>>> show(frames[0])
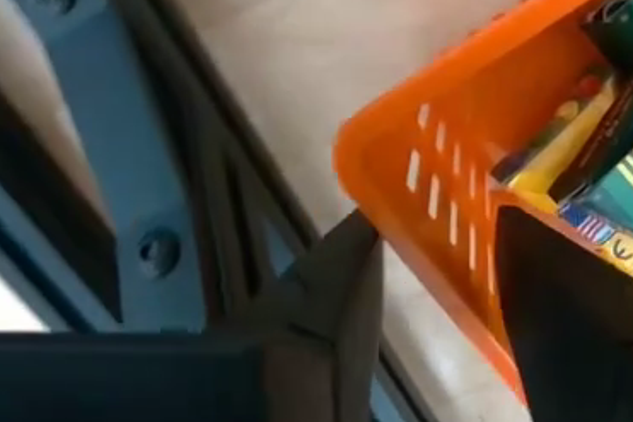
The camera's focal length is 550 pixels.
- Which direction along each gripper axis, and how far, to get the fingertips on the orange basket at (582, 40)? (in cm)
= right by 4.3, up by 2.9 and forward by 5.0
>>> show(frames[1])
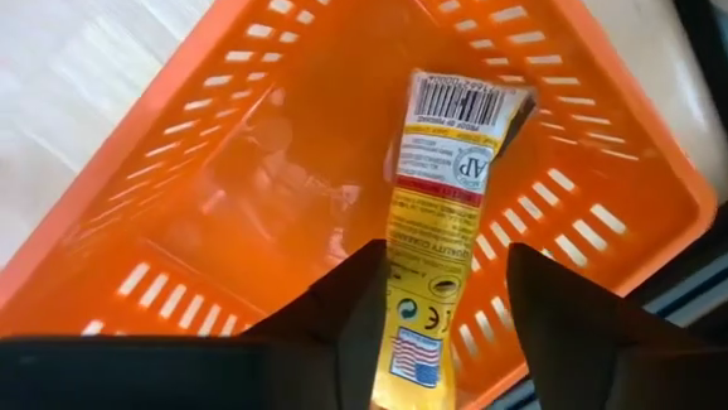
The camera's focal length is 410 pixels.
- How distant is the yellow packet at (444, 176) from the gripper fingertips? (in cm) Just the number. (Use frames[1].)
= 2.5
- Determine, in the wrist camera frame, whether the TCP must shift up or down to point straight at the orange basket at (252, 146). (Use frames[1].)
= up
